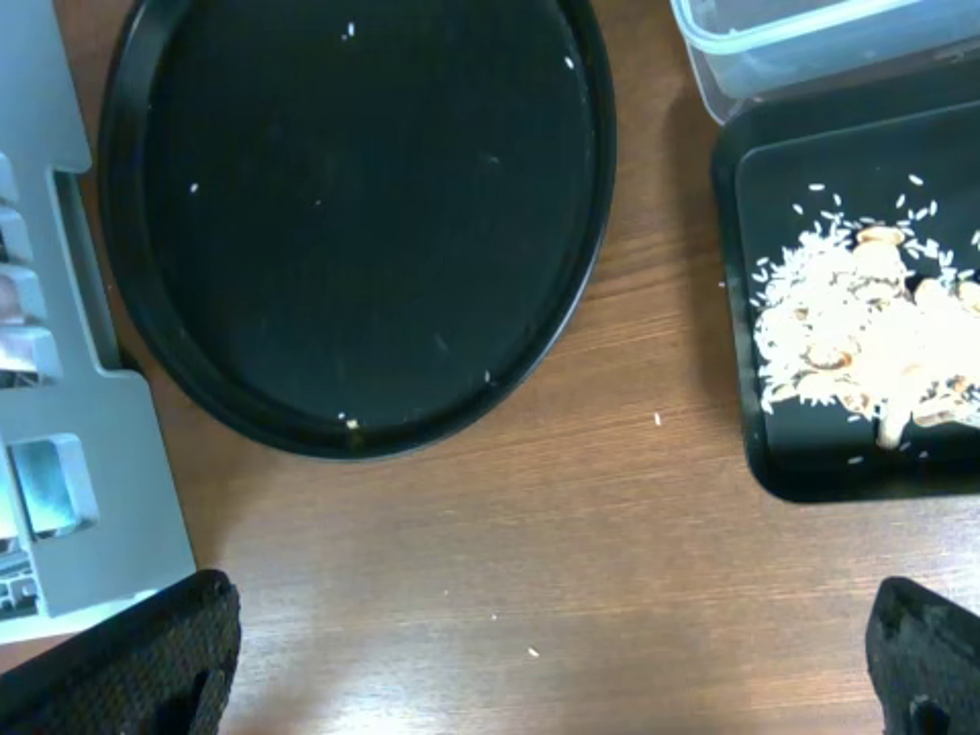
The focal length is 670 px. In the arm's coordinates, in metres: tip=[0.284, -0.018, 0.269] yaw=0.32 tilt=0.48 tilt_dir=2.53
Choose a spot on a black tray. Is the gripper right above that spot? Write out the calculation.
Black tray: at (934, 123)
Spot straight below the gripper: (704, 405)
Error right in the picture ≈ 0.107 m
Error up in the picture ≈ 0.141 m
Picture right, in the arm's axes = (cos(yaw), sin(yaw)) = (cos(0.32), sin(0.32)) = (0.949, 0.315)
Picture up, in the arm's axes = (-sin(yaw), cos(yaw)) = (-0.315, 0.949)
Move = error right × picture right + error up × picture up = 0.107 × (0.949, 0.315) + 0.141 × (-0.315, 0.949) = (0.057, 0.168) m
New position = tip + move = (0.284, -0.018) + (0.057, 0.168) = (0.341, 0.150) m
Length of the move = √(0.057² + 0.168²) = 0.177 m
Lined up (within 0.02 m)? 0.177 ≥ 0.02, so no
